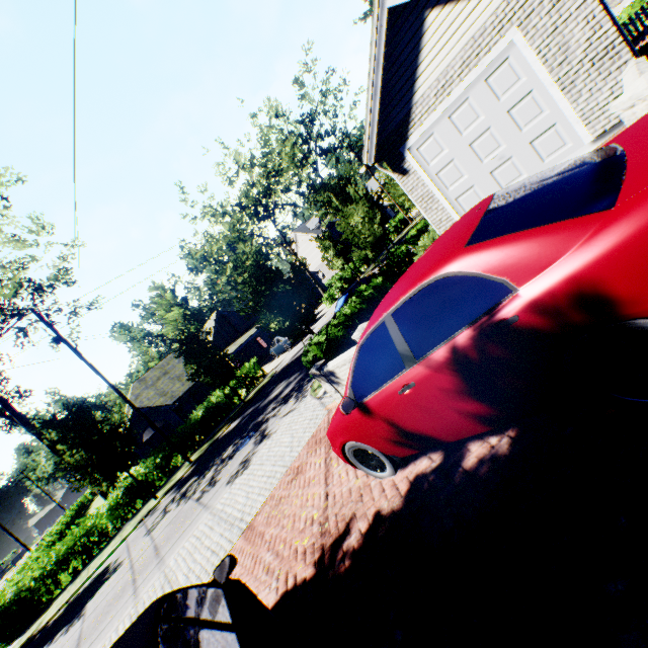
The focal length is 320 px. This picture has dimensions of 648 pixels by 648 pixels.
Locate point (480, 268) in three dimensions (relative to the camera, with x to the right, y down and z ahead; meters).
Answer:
(1.07, -0.38, 2.21)

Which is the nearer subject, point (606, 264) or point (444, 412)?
point (606, 264)

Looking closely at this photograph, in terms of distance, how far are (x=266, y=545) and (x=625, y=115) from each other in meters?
8.00

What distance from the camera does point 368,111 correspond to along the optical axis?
893cm

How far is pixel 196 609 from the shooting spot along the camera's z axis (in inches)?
88.4

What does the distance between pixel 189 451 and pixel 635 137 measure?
79.2 feet

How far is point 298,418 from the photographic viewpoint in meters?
11.4

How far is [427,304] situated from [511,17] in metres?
8.23

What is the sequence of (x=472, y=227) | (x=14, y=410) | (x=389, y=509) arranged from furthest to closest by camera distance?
(x=14, y=410), (x=389, y=509), (x=472, y=227)

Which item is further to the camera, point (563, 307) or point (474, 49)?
point (474, 49)

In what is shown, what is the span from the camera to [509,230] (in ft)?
6.93

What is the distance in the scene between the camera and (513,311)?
6.89 feet

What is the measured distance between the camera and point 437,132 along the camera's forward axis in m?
8.89

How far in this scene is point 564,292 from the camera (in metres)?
1.87

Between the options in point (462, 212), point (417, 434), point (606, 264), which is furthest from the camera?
point (462, 212)

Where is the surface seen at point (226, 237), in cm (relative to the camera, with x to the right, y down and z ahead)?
(-938, -831, 3109)

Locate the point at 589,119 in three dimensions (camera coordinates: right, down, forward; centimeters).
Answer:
(584, -449, 712)

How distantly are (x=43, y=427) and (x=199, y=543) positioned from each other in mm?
13226

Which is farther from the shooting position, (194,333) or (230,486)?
(194,333)

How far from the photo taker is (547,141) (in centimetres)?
776

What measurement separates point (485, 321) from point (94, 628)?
45.8 ft

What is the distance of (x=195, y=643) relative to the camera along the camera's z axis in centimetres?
173

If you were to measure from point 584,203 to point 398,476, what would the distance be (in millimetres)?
3340
